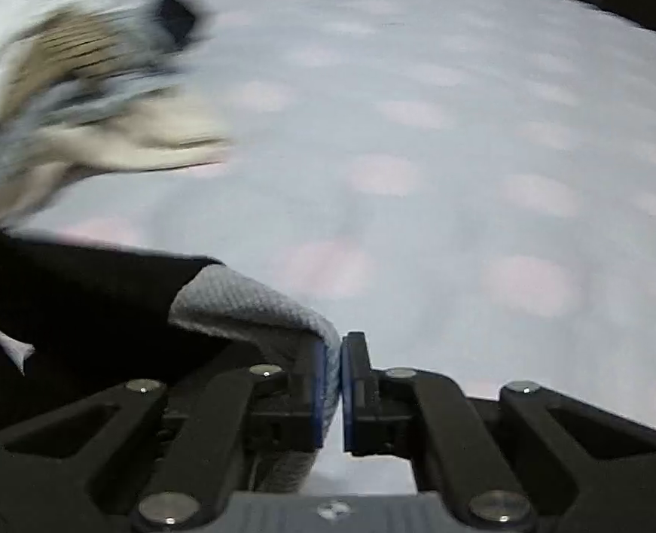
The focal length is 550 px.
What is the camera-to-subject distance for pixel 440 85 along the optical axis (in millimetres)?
713

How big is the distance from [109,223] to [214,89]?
259 mm

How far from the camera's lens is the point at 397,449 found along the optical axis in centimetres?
9.4

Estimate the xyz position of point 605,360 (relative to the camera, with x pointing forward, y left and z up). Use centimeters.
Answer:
(39.9, -21.8, -7.8)

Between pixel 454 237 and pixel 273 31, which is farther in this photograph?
pixel 273 31

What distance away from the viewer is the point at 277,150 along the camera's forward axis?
0.543 meters

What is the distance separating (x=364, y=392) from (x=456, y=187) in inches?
18.33

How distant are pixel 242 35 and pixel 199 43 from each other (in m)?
0.071

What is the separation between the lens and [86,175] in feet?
1.541

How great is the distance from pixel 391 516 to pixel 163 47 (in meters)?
0.576

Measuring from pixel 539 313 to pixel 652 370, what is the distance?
0.110 m

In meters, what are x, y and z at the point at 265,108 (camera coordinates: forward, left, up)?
(0.602, 0.070, 0.174)

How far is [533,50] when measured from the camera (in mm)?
899

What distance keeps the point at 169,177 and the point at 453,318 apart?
276 millimetres

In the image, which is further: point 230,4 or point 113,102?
point 230,4

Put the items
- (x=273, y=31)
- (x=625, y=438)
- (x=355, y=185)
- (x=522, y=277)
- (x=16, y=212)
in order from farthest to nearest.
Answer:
1. (x=273, y=31)
2. (x=355, y=185)
3. (x=522, y=277)
4. (x=16, y=212)
5. (x=625, y=438)

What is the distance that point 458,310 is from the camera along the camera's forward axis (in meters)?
0.419

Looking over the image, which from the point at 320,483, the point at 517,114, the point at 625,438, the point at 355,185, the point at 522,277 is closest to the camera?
the point at 625,438

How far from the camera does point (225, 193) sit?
480 mm

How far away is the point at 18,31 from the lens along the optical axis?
0.400 m

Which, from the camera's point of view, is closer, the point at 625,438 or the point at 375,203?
the point at 625,438

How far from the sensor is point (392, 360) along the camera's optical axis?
0.375 metres

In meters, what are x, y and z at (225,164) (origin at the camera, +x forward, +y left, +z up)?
(0.513, 0.096, 0.095)
